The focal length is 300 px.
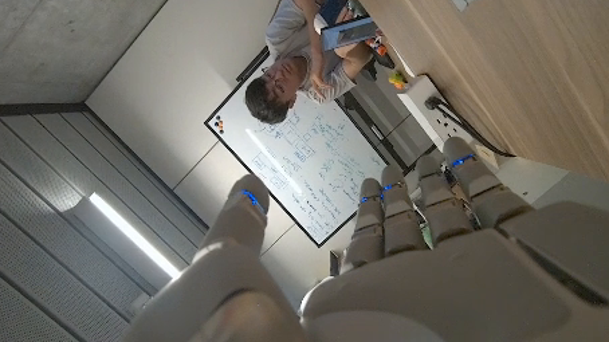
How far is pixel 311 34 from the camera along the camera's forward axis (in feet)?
4.08

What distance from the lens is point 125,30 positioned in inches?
84.55

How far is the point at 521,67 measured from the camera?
270 mm

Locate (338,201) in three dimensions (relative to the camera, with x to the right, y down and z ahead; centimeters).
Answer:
(25.6, 20.9, 215.2)

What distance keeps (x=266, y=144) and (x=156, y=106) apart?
0.94 meters

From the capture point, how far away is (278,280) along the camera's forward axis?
2577mm

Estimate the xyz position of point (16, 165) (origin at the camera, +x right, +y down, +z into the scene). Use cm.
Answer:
(-148.0, -2.2, 165.7)

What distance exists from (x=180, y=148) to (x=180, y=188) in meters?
0.30

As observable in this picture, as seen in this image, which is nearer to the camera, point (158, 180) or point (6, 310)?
point (6, 310)

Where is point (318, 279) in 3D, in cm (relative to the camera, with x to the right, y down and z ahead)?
(12.9, 86.8, 255.1)

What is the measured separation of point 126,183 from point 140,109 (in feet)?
1.82

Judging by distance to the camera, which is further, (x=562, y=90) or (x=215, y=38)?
(x=215, y=38)

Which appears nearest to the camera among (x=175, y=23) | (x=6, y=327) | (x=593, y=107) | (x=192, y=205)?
(x=593, y=107)

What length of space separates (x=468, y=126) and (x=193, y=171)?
2297 mm

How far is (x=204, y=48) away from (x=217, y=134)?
618 millimetres

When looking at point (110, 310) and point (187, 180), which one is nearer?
point (110, 310)

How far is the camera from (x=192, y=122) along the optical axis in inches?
93.56

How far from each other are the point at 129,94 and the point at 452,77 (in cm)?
251.3

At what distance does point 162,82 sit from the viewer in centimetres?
233.4

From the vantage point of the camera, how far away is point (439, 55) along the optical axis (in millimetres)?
403

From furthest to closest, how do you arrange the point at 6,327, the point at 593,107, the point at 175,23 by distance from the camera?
the point at 175,23
the point at 6,327
the point at 593,107

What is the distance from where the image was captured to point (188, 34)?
2254 mm

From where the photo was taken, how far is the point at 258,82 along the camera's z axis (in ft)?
3.89
